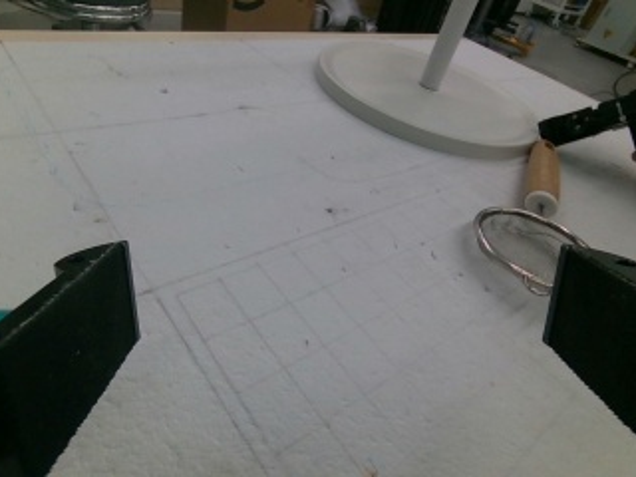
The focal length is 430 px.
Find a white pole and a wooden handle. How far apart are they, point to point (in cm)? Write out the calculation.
White pole: pixel (446, 46), depth ≈ 36.9 cm
Wooden handle: pixel (541, 191), depth ≈ 27.2 cm
Gap in the image plane ≈ 13.8 cm
Depth gap = 36.9 − 27.2 = 9.7 cm
Total distance = √(gap in the image plane² + depth gap²) = √(13.8² + 9.7²) = 16.9 cm
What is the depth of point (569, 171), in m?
0.353
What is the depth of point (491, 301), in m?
0.212
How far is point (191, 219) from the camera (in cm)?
20.9
